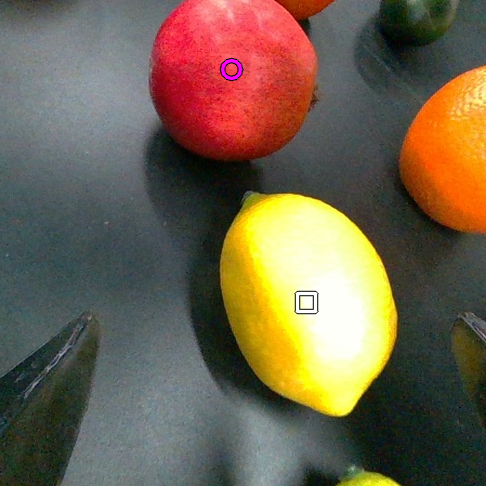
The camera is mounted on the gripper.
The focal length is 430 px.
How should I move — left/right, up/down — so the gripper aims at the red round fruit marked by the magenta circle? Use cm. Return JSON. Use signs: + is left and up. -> {"left_cm": 1.1, "up_cm": 4.1}
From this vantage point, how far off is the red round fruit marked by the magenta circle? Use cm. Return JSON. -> {"answer_cm": 16.6}
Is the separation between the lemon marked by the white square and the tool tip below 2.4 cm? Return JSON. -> {"answer": false}
